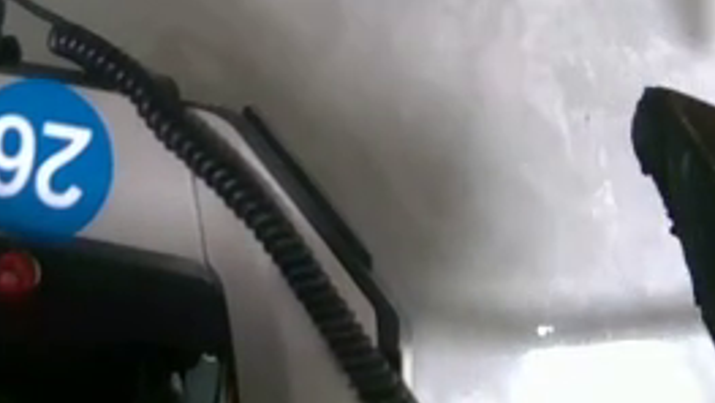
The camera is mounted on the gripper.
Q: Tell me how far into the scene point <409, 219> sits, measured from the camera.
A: 0.742 metres
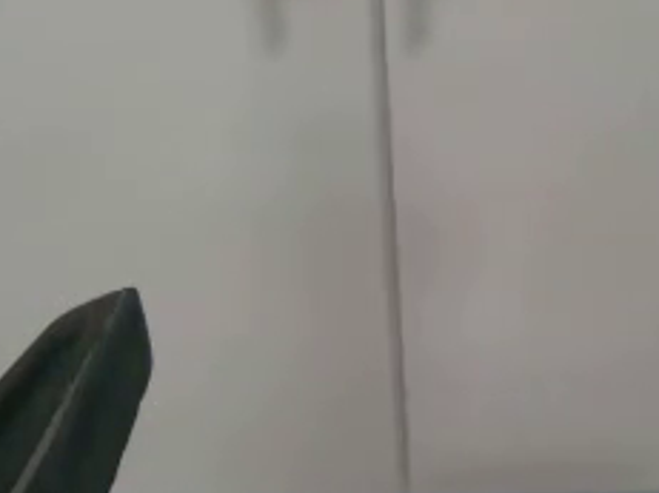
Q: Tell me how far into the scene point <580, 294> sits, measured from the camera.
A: 0.657 metres
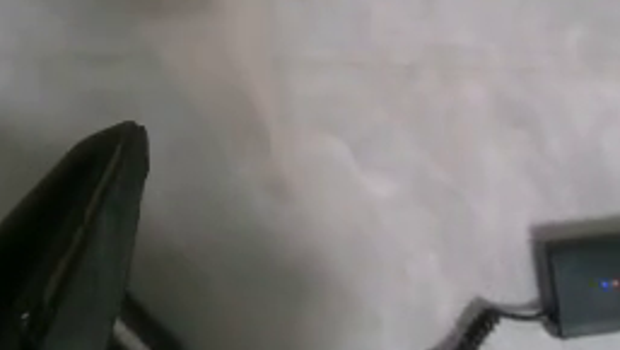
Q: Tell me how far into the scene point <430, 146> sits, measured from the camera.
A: 0.785 metres
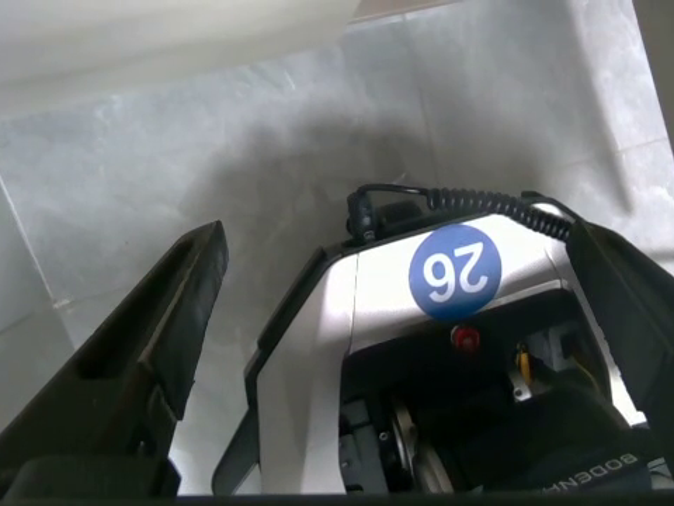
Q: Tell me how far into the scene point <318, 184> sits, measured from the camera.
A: 0.670 metres
